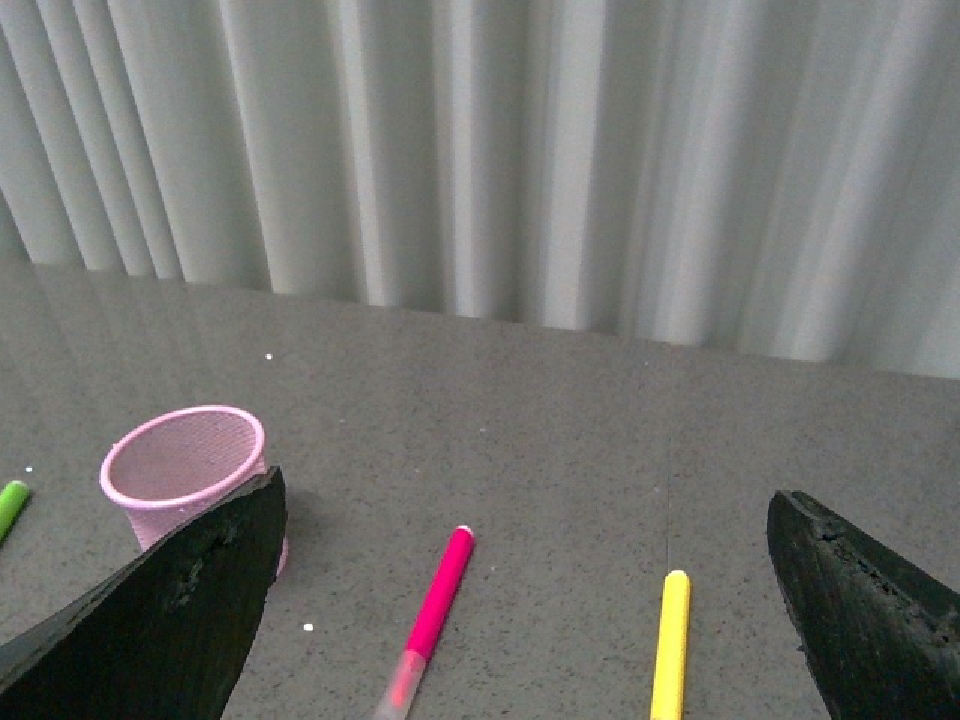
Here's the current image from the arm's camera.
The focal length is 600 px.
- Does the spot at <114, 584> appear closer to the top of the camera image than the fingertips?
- no
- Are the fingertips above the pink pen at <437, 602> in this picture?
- yes
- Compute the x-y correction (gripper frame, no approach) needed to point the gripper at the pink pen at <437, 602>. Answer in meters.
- left by 0.034 m / down by 0.231 m
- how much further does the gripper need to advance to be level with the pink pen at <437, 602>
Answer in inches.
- around 6.4 in
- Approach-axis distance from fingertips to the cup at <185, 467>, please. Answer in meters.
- around 0.225 m
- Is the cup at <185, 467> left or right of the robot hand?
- left
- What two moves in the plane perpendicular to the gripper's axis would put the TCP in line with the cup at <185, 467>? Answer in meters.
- left by 0.200 m / down by 0.180 m
